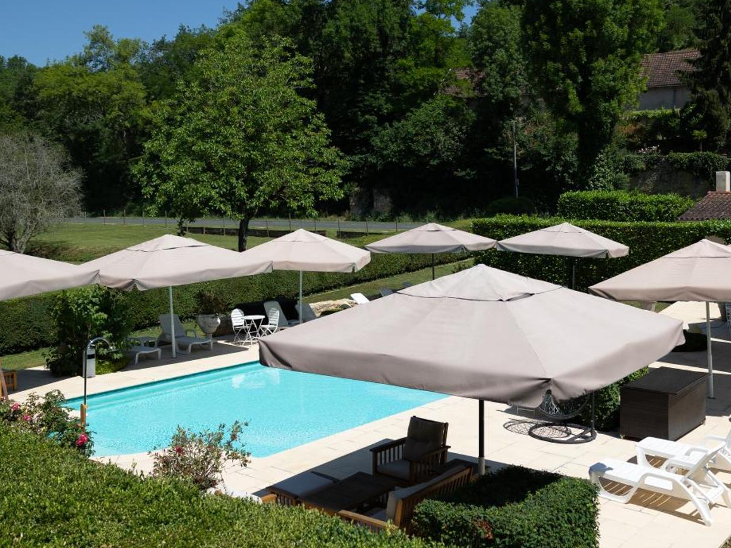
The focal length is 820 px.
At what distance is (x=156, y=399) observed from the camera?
53.3ft

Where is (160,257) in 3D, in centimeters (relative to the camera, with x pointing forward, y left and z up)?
(1731, 414, 34)

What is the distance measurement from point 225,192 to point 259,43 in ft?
99.1

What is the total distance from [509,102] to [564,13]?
8.93m

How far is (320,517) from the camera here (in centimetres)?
615

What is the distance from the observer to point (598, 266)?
2408 cm

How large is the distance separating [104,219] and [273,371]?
53437 millimetres

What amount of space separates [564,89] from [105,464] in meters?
40.3

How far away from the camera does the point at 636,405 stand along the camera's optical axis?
449 inches

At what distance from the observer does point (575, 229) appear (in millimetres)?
20378

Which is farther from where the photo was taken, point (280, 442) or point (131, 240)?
point (131, 240)

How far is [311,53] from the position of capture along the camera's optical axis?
191 feet

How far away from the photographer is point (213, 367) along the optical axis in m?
17.9

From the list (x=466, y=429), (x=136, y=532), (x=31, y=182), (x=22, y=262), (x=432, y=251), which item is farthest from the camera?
(x=31, y=182)

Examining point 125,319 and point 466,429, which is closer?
point 466,429

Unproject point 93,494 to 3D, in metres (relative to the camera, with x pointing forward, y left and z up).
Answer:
(6.61, 2.09, -1.71)

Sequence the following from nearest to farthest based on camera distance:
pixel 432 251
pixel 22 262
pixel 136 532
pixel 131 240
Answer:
pixel 136 532 < pixel 22 262 < pixel 432 251 < pixel 131 240

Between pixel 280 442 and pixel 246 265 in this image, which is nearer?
pixel 280 442

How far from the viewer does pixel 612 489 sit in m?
9.40

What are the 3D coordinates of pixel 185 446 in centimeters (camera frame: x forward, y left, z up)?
(922, 195, -190)

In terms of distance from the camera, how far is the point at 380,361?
740 centimetres

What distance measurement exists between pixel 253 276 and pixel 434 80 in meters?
37.4

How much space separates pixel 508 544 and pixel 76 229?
57.2 m
